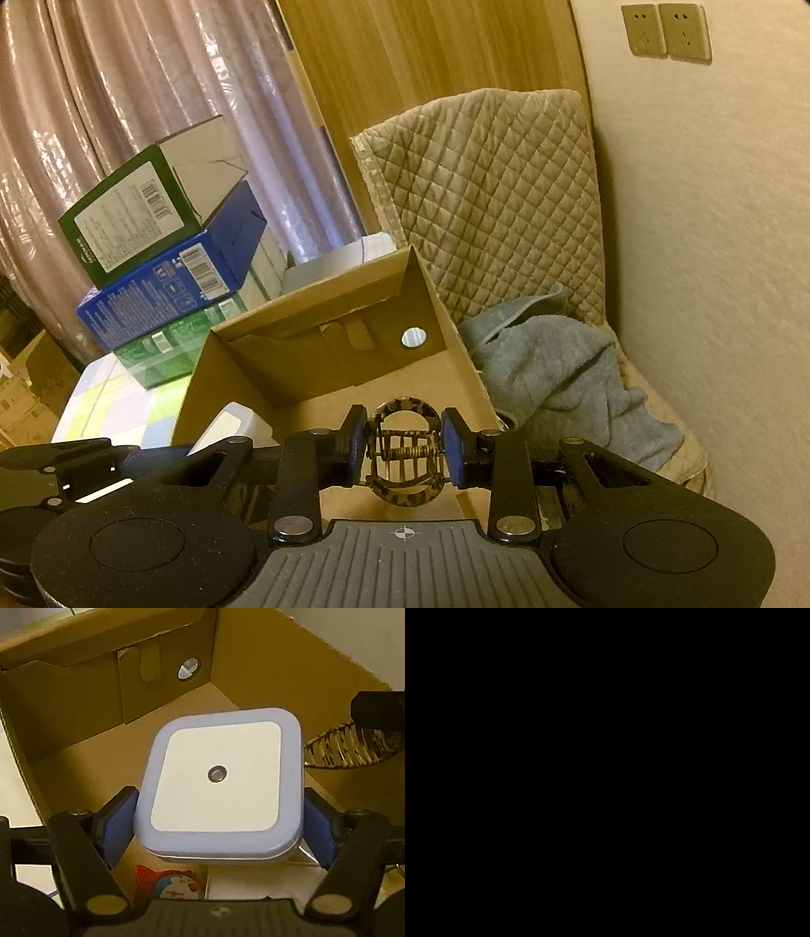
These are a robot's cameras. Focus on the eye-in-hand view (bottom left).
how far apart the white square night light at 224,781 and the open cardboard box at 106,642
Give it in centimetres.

19.4 centimetres

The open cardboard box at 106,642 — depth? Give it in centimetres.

27.7 centimetres

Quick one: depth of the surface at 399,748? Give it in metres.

0.179 metres

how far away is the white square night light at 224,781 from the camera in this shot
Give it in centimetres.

13.3 centimetres

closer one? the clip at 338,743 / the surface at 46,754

the clip at 338,743

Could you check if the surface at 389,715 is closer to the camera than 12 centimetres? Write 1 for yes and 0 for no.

0

